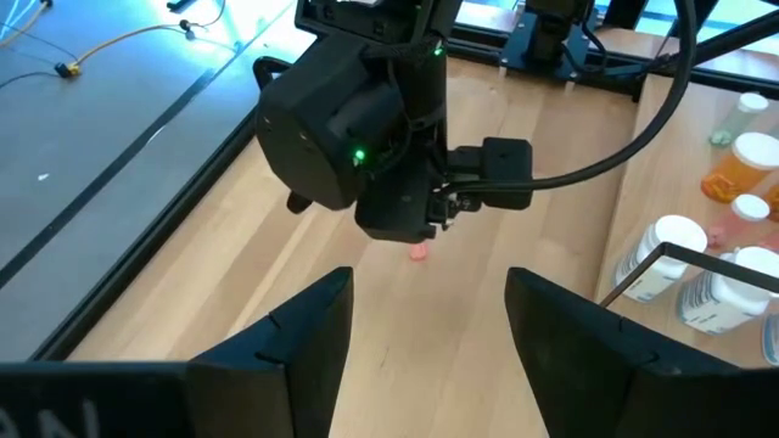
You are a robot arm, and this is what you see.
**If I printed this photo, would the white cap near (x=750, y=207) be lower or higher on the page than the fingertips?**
In the photo, the white cap near (x=750, y=207) appears higher than the fingertips.

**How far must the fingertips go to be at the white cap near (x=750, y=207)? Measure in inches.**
Roughly 15.9 inches.

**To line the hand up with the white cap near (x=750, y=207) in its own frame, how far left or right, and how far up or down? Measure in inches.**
The sideways and vertical offset from the gripper's axis to the white cap near (x=750, y=207) is 12.5 inches to the right and 2.1 inches down.

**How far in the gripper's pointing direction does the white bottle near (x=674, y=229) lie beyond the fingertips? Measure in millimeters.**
207 millimeters from the fingertips.

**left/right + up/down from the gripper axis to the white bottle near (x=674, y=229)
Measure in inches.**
The gripper should go 8.8 inches to the right and 2.4 inches down.

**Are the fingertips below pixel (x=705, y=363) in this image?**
No.

